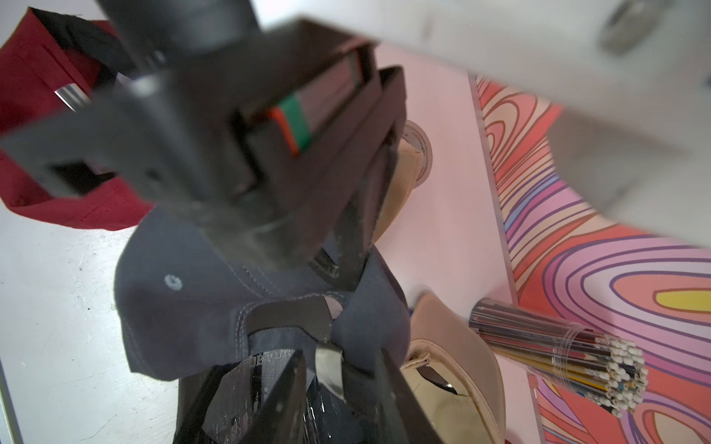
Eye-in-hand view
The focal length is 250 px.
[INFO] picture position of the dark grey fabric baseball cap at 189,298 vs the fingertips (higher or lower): higher
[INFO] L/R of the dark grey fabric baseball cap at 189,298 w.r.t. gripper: left
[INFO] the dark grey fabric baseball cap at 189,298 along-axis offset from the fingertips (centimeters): 4
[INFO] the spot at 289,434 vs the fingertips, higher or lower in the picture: lower
